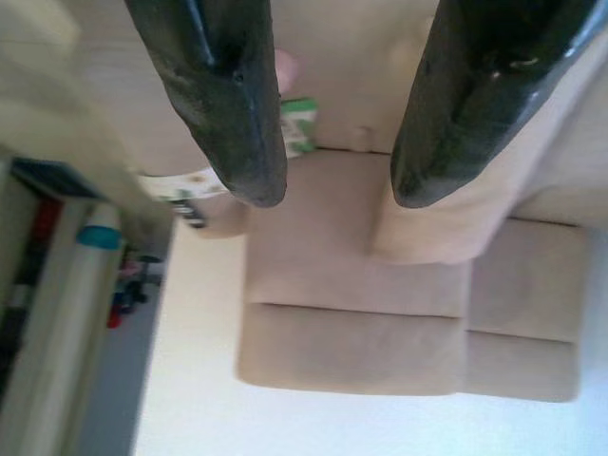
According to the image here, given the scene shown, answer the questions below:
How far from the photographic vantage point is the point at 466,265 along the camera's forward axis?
0.966 meters

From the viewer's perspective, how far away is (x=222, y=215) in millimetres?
1013

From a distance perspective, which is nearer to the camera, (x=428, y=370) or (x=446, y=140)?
(x=446, y=140)

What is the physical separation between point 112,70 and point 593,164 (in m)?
1.100

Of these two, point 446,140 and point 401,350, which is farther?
point 401,350

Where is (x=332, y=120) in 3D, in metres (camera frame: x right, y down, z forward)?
(0.056, -0.263, 0.879)

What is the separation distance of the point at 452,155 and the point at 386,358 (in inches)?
37.47

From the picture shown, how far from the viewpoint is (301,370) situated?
0.943 meters

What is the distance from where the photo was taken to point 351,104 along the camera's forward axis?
2.747 feet

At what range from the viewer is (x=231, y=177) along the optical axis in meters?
0.081

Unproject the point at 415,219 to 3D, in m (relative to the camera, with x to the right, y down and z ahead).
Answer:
(0.234, -0.033, 0.832)

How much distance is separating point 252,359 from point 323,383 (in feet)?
0.611

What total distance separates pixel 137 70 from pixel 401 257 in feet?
2.135

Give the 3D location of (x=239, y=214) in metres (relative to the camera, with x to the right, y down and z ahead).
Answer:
(-0.185, -0.057, 1.050)

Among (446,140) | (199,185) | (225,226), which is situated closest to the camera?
(446,140)

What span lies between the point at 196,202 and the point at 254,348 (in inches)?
15.11

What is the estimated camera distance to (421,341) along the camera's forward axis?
0.959 metres

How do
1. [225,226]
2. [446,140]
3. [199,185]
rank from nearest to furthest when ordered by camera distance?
[446,140] < [199,185] < [225,226]

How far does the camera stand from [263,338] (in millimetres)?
954

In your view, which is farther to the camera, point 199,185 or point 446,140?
point 199,185

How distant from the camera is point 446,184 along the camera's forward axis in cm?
8.5

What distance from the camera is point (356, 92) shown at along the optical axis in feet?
2.655

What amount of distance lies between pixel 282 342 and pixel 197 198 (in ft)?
1.336
